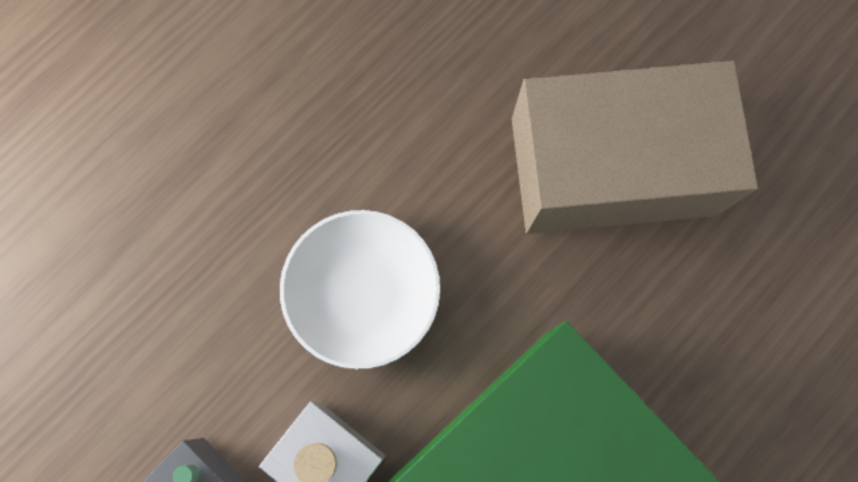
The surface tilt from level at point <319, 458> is 0 deg.
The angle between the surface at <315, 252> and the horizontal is 40 deg.
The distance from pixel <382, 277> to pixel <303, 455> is 17 centimetres.
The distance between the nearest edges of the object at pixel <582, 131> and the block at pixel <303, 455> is 23 centimetres.
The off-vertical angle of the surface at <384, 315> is 90 deg.
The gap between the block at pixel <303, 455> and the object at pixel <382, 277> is 3 centimetres.
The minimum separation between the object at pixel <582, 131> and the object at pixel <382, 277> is 9 centimetres.
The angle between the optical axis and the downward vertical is 12 deg.
